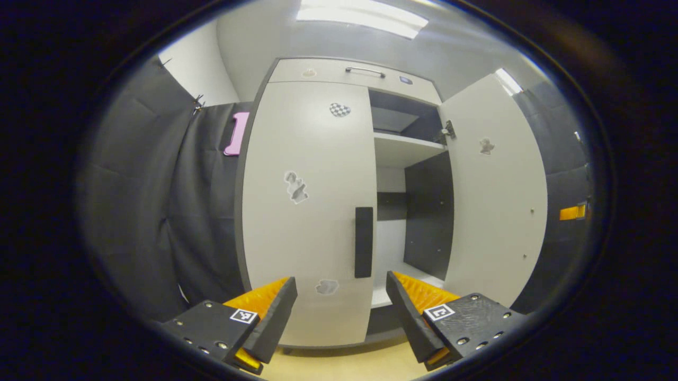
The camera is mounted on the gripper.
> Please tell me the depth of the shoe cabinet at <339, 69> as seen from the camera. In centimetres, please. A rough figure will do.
33
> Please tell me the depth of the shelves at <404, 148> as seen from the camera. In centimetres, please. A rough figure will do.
41
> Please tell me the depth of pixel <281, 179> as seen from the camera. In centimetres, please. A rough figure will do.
28
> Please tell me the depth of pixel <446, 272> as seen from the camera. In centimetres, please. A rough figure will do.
36
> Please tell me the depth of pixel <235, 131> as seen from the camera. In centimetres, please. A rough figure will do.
71
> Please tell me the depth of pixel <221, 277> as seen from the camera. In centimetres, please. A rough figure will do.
57
